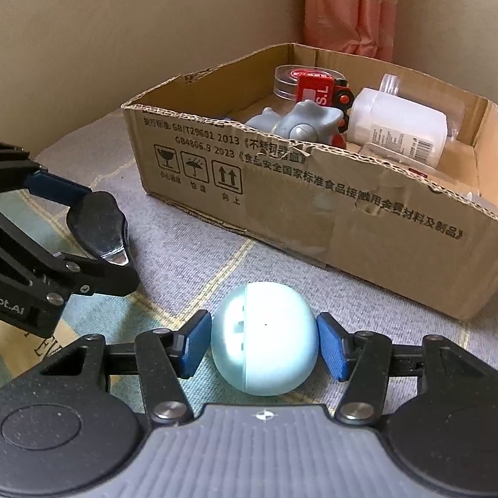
estimated width of the pale blue egg-shaped plastic case at 264,327: 4.3 centimetres
